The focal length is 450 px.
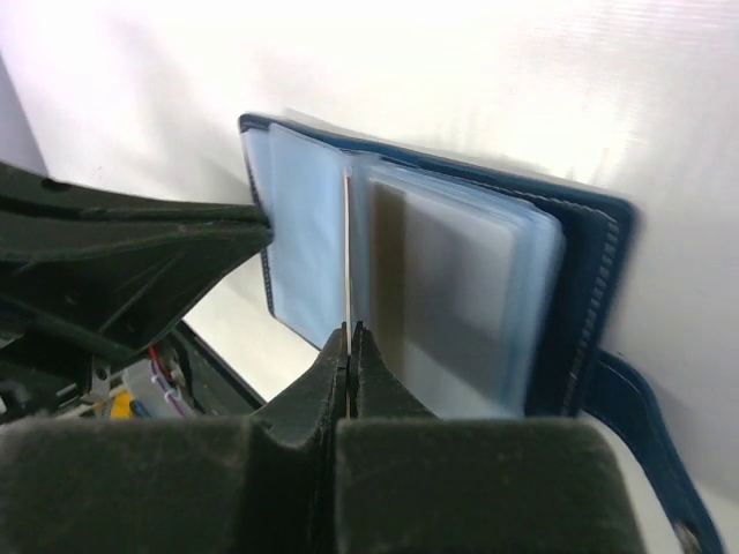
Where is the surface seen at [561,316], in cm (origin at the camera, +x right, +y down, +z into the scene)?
(4.8, 0.9, 11.4)

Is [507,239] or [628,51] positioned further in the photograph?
[507,239]

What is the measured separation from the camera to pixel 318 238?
17.8 centimetres

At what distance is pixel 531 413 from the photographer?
13.2cm

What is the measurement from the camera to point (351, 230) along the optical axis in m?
0.153

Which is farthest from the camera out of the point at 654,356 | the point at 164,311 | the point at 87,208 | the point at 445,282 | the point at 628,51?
the point at 164,311

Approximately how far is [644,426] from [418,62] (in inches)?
4.34

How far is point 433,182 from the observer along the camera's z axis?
0.126m

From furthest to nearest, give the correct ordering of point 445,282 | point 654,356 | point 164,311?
1. point 164,311
2. point 445,282
3. point 654,356

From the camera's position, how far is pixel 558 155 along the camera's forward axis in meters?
0.104

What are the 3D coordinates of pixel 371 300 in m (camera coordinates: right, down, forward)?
(-0.001, 0.008, 0.166)

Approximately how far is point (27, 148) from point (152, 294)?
0.558m

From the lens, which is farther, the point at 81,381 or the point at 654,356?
the point at 81,381

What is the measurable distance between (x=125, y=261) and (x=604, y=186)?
0.174 metres

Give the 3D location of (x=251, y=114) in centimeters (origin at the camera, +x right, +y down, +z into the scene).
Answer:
(-5.0, -6.8, 18.7)

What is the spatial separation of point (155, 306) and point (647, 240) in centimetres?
19.1

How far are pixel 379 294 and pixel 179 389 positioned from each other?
427 mm

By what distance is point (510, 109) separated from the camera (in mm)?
108

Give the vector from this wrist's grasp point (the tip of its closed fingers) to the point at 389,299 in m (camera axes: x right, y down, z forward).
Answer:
(0.012, -0.013, 0.009)

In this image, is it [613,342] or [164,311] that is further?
[164,311]

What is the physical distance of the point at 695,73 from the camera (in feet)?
0.265

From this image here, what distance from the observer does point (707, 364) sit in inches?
3.90

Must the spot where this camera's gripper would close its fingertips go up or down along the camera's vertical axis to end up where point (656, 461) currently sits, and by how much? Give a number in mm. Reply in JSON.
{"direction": "down", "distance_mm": 26}

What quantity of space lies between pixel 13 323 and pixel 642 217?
0.201 meters

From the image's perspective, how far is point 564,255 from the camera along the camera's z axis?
10.9cm

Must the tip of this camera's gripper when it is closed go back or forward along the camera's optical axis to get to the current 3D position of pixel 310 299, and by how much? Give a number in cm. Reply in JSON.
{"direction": "forward", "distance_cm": 5.1}

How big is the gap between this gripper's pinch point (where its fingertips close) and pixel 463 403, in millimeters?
42
